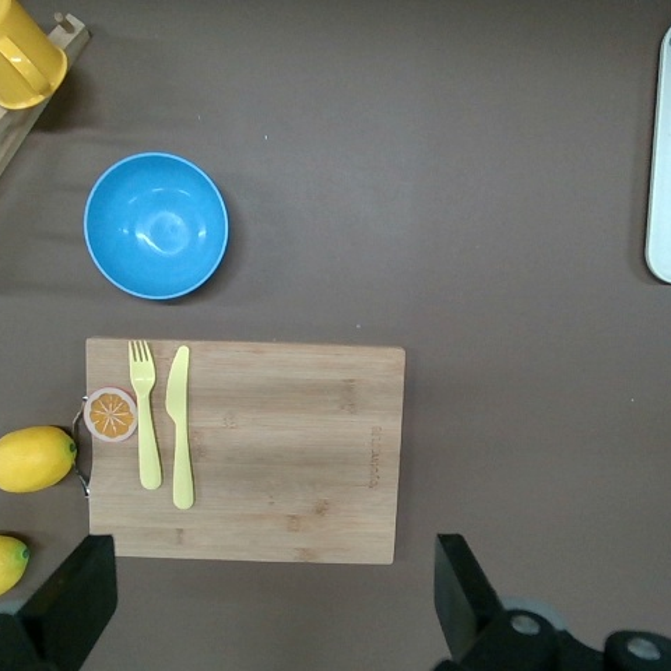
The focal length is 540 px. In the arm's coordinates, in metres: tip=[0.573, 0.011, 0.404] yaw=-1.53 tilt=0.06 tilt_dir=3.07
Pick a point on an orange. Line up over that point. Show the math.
Orange: at (108, 413)
Spot straight below the gripper: (303, 342)
Gap right in the image ~ -0.204 m
Gap up in the image ~ -0.069 m
Image right, in the arm's axes = (cos(yaw), sin(yaw)) = (cos(-1.53), sin(-1.53)) = (0.041, -0.999)
Image up, in the arm's axes = (-sin(yaw), cos(yaw)) = (0.999, 0.041)
Move = gap right * image right + gap up * image up = -0.204 * (0.041, -0.999) + (-0.069) * (0.999, 0.041) = (-0.077, 0.201) m
Goal = tip + move = (0.573, 0.011) + (-0.077, 0.201) = (0.496, 0.212) m
Distance to move = sqrt((-0.077)**2 + 0.201**2) = 0.215 m
Lined up before moving (within 0.02 m)? 0.215 >= 0.02, so no
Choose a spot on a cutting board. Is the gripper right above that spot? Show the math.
Cutting board: at (295, 425)
Spot straight below the gripper: (303, 342)
Gap right in the image ~ -0.010 m
Gap up in the image ~ -0.086 m
Image right, in the arm's axes = (cos(yaw), sin(yaw)) = (cos(-1.53), sin(-1.53)) = (0.041, -0.999)
Image up, in the arm's axes = (-sin(yaw), cos(yaw)) = (0.999, 0.041)
Move = gap right * image right + gap up * image up = -0.010 * (0.041, -0.999) + (-0.086) * (0.999, 0.041) = (-0.086, 0.006) m
Goal = tip + move = (0.573, 0.011) + (-0.086, 0.006) = (0.487, 0.017) m
Distance to move = sqrt((-0.086)**2 + 0.006**2) = 0.086 m
Lined up (within 0.02 m)? 0.086 >= 0.02, so no
